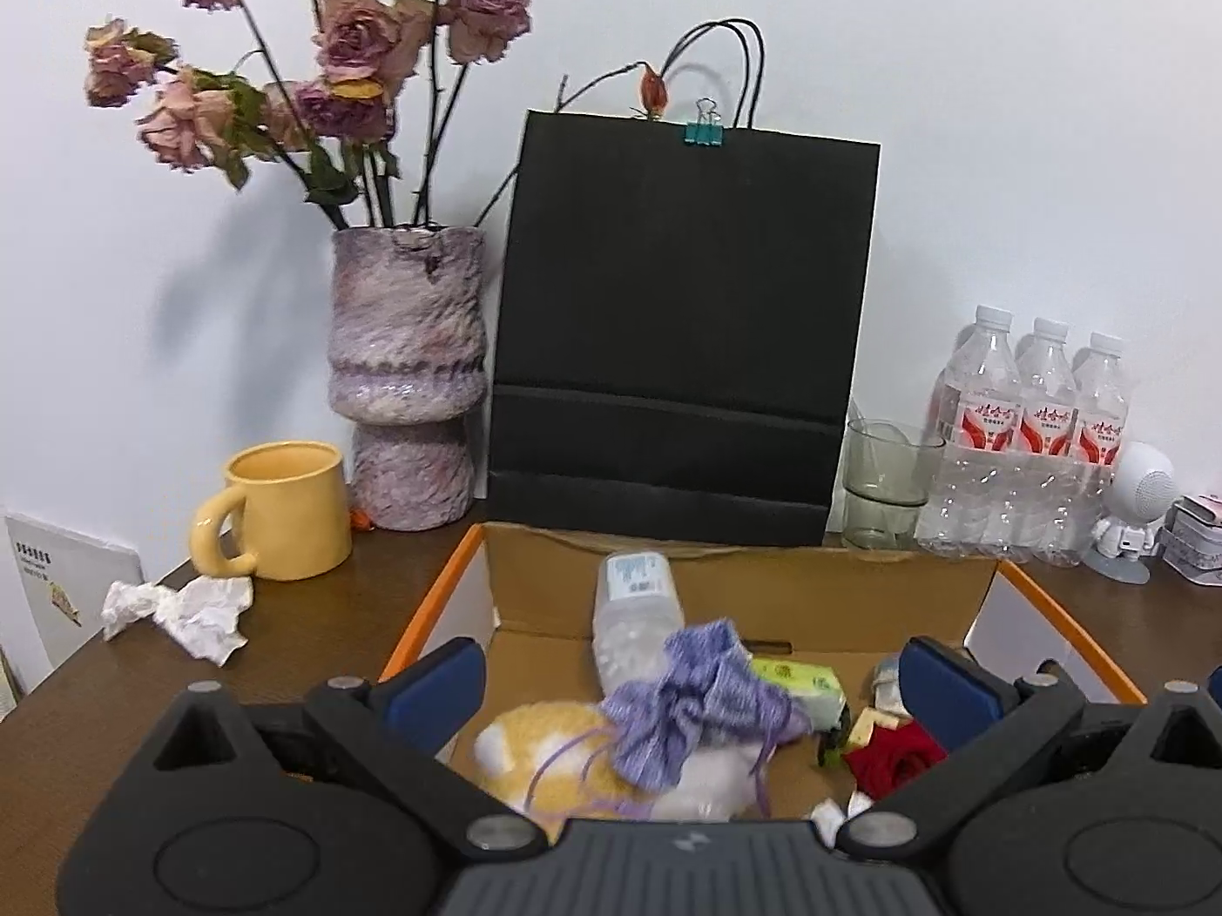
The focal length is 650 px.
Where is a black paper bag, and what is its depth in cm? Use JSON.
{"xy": [680, 335], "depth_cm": 43.8}
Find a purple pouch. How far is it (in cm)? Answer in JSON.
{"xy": [698, 697], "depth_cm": 19.9}
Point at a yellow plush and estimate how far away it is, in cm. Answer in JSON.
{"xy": [532, 749], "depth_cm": 21.3}
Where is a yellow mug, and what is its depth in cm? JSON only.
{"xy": [280, 522], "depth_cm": 37.7}
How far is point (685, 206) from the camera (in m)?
0.42
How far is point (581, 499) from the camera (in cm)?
46.9
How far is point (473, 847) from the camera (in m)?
0.06
